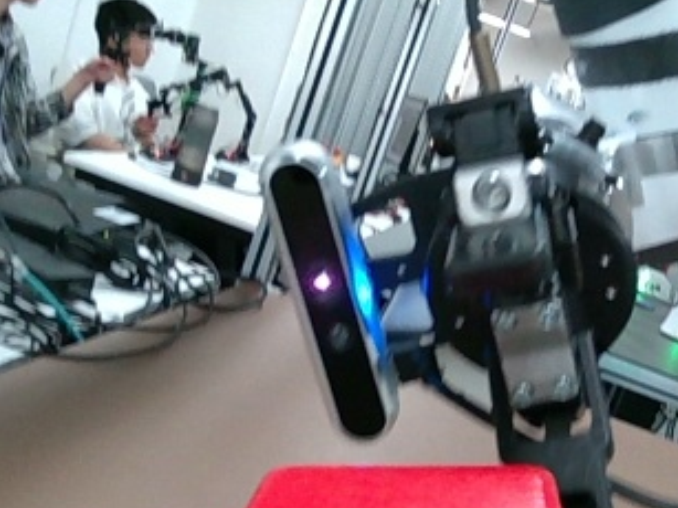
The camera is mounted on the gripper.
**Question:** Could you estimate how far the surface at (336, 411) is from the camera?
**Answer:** 33.9 centimeters

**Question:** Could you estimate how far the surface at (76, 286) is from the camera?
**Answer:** 120.4 centimeters

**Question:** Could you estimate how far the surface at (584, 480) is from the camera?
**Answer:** 31.5 centimeters

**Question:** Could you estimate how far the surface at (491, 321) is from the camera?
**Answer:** 31.2 centimeters

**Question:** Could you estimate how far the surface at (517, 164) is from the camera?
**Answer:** 30.8 centimeters

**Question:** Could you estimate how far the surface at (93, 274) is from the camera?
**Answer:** 125.6 centimeters

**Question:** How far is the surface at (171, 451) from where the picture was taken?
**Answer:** 82.4 centimeters

